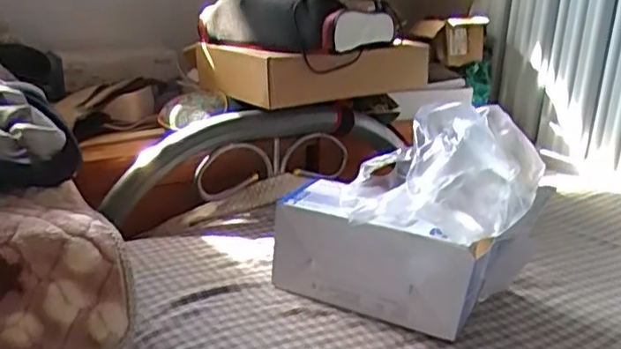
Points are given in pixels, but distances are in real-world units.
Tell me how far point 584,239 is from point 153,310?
0.68 meters

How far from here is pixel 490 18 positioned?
4.858ft

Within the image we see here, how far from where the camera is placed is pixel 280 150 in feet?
3.71

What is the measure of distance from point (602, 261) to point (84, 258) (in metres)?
0.75

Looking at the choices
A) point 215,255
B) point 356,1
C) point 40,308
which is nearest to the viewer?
point 40,308

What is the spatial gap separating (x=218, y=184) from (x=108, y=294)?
0.49 m

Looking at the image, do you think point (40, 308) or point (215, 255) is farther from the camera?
point (215, 255)

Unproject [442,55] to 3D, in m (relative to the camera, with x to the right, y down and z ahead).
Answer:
(0.316, -0.287, 1.504)

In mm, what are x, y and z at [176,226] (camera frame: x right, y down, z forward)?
(-225, 87, 1057)

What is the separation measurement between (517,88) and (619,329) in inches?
30.36

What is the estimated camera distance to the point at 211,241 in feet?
2.99

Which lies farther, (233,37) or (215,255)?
(233,37)

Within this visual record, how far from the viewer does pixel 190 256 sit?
0.87m

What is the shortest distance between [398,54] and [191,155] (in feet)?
1.40

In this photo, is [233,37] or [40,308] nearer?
[40,308]

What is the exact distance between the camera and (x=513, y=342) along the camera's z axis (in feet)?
2.44

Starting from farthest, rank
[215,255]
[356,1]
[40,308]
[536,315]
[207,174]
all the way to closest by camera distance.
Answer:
[356,1] → [207,174] → [215,255] → [536,315] → [40,308]

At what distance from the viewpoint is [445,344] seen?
72.4 cm

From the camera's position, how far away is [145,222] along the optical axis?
1036 mm

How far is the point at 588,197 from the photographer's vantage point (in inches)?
45.48

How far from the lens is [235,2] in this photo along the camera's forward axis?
116.5 cm

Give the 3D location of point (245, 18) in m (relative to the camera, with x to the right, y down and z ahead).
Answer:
(-0.119, -0.285, 1.147)

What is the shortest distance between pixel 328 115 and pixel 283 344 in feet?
1.72
